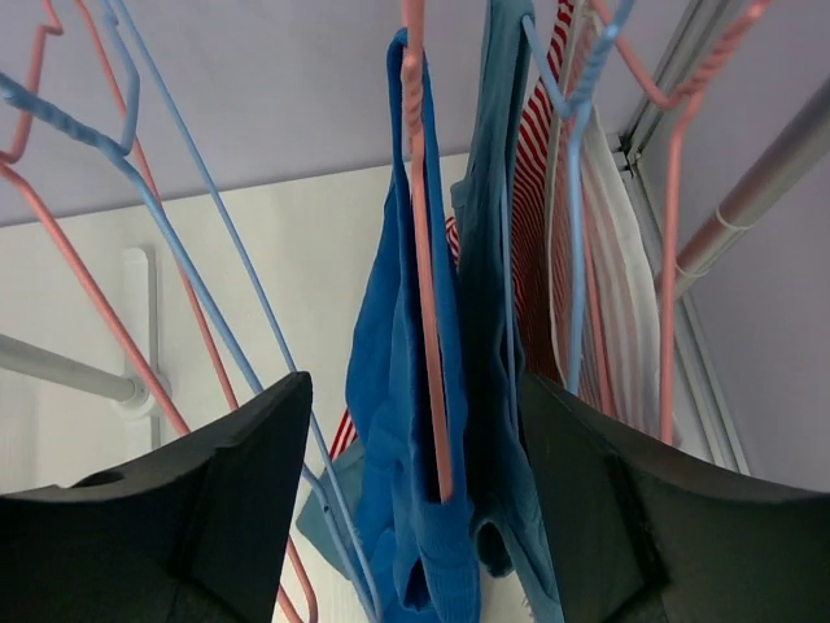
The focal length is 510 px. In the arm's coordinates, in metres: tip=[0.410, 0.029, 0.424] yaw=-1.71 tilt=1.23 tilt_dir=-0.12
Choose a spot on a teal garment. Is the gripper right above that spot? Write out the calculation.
Teal garment: at (486, 182)
Where the gripper would land: (441, 473)
Offset right in the image ≈ 0.037 m
Offset up in the image ≈ 0.155 m
Image right, in the arm's axes = (cos(yaw), sin(yaw)) = (cos(-1.71), sin(-1.71)) = (-0.139, -0.990)
Image up, in the arm's axes = (-sin(yaw), cos(yaw)) = (0.990, -0.139)
Move = offset right × image right + offset up × image up = 0.037 × (-0.139, -0.990) + 0.155 × (0.990, -0.139) = (0.148, -0.058) m
New position = tip + move = (0.410, 0.029) + (0.148, -0.058) = (0.558, -0.029) m
Length of the move = √(0.148² + (-0.058)²) = 0.159 m
Lined up (within 0.02 m)? 0.159 ≥ 0.02, so no
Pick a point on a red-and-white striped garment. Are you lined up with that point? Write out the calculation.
Red-and-white striped garment: at (532, 221)
Where the gripper would land: (441, 473)
Offset right in the image ≈ 0.073 m
Offset up in the image ≈ 0.158 m
Image right, in the arm's axes = (cos(yaw), sin(yaw)) = (cos(-1.71), sin(-1.71)) = (-0.139, -0.990)
Image up, in the arm's axes = (-sin(yaw), cos(yaw)) = (0.990, -0.139)
Move = offset right × image right + offset up × image up = 0.073 × (-0.139, -0.990) + 0.158 × (0.990, -0.139) = (0.146, -0.094) m
New position = tip + move = (0.410, 0.029) + (0.146, -0.094) = (0.556, -0.065) m
Length of the move = √(0.146² + (-0.094)²) = 0.174 m
Lined up (within 0.02 m)? 0.174 ≥ 0.02, so no
